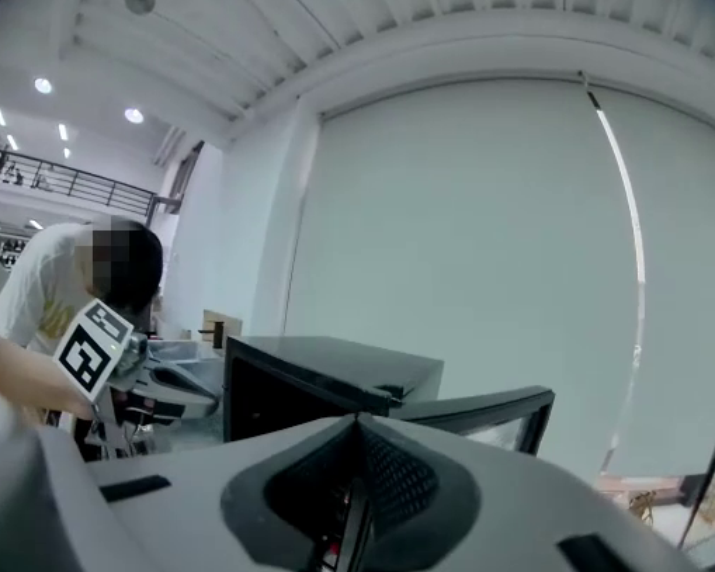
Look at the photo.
* **straight-line distance the fridge located at (319, 375) to point (357, 319):** 741 millimetres
* **range to the fridge located at (319, 375):** 243 millimetres
* **camera-to-point (222, 349) distance:** 1103 millimetres
* **direct distance point (210, 271)–point (350, 321):** 1201 millimetres
* **point (357, 319) camera depth:** 981 millimetres
* **camera range to point (210, 271):** 1434 millimetres
* **point (350, 321)/point (509, 329) farther from lens:** Point (350, 321)
* **straight-line distance point (509, 329) to point (372, 253):** 658 millimetres
